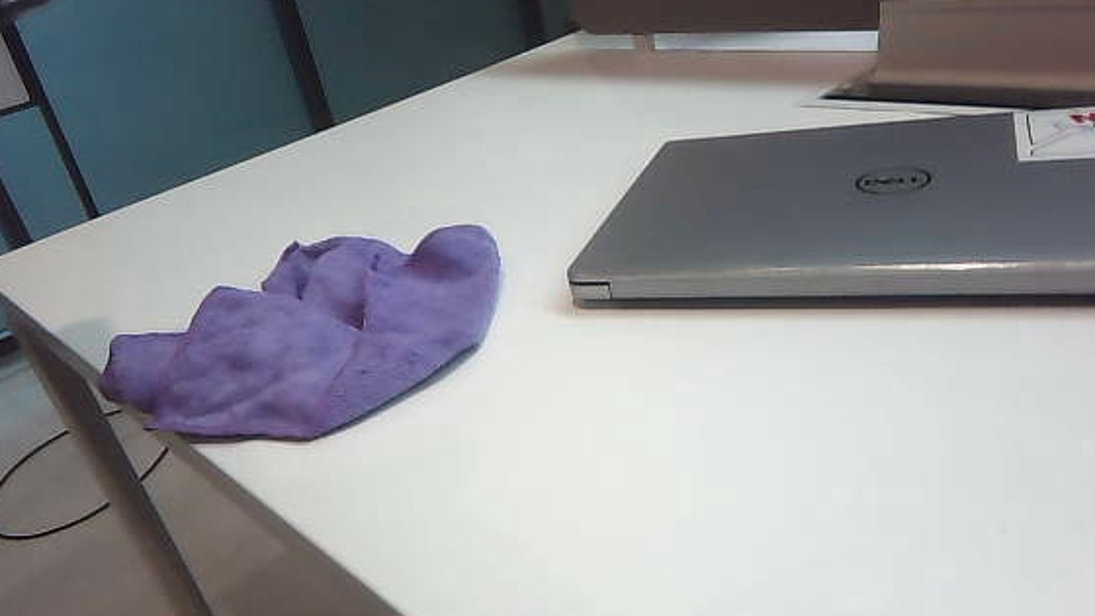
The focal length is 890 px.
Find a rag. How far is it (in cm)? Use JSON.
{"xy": [315, 335], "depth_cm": 48.2}
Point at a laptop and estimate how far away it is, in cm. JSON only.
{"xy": [871, 208], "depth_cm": 48.3}
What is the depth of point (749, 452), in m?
0.356
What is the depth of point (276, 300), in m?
0.506
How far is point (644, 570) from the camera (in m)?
0.312
